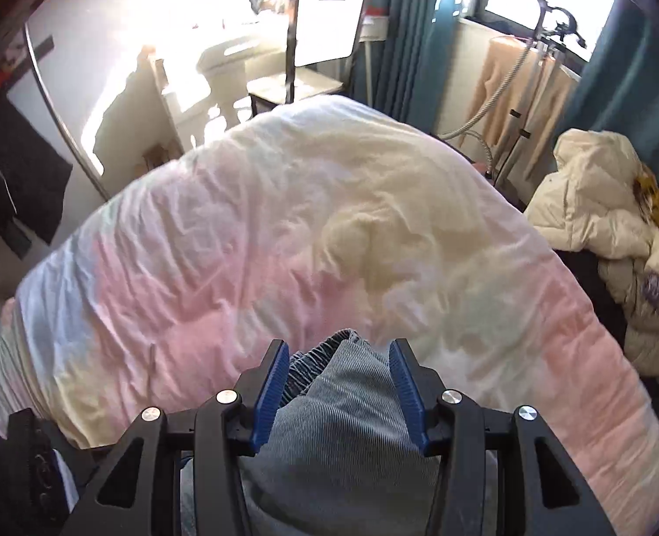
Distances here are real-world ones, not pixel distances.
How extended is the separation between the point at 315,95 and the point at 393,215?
95.5 cm

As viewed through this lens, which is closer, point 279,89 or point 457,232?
point 457,232

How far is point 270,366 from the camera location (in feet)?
0.305

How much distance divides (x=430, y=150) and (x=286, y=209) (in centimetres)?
22.1

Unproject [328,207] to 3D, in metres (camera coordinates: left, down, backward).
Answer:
(0.001, -0.073, -0.319)

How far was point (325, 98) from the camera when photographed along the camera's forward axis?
1.460ft

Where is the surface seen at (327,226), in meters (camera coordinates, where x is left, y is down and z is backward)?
(0.003, -0.048, -0.306)

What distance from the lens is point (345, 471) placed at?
0.382 feet

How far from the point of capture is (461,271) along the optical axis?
28.1 cm

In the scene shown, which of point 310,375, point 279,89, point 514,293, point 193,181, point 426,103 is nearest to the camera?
point 310,375

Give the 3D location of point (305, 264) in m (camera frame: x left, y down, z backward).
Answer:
(0.026, -0.004, -0.281)

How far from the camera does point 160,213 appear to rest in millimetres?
315

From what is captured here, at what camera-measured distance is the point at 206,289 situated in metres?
0.274

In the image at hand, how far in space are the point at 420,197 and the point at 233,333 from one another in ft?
0.851

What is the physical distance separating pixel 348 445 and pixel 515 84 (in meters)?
1.277

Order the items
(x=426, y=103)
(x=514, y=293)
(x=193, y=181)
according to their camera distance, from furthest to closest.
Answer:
(x=426, y=103)
(x=193, y=181)
(x=514, y=293)

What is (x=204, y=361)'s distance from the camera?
228 mm

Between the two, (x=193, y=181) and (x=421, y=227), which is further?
(x=193, y=181)

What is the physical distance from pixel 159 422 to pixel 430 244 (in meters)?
0.292

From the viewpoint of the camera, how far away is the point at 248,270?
28.6cm

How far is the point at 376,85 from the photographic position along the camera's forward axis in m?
1.304

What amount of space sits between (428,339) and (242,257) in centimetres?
22.1

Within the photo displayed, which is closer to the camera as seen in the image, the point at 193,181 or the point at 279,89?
the point at 193,181
